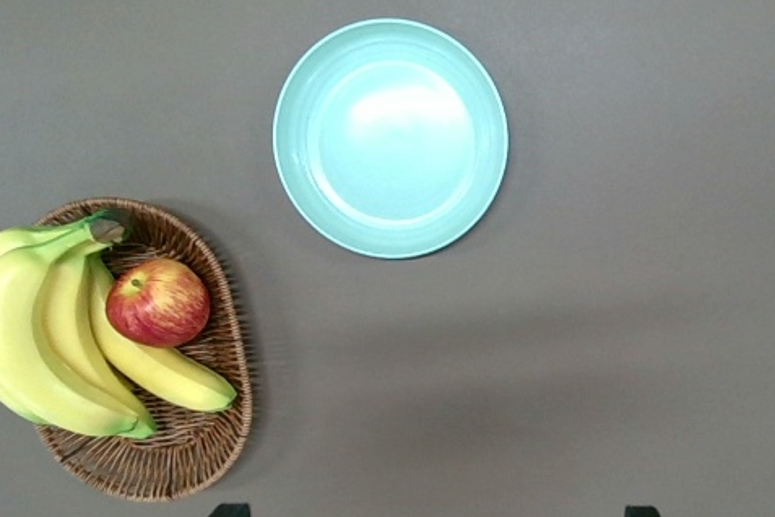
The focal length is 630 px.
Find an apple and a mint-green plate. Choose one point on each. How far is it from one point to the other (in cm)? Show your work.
Apple: pixel (156, 301), depth ~ 50.8 cm
Mint-green plate: pixel (320, 200), depth ~ 54.9 cm
Difference in the image plane ~ 15.0 cm
Depth difference = 54.9 - 50.8 = 4.1 cm
Total distance = sqrt(difference in the image plane**2 + depth difference**2) = sqrt(15.0**2 + 4.1**2) = 15.6 cm
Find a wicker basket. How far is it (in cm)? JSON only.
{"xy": [216, 443], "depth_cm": 58.0}
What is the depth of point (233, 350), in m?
0.563
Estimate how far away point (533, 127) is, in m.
0.549
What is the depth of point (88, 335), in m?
0.521
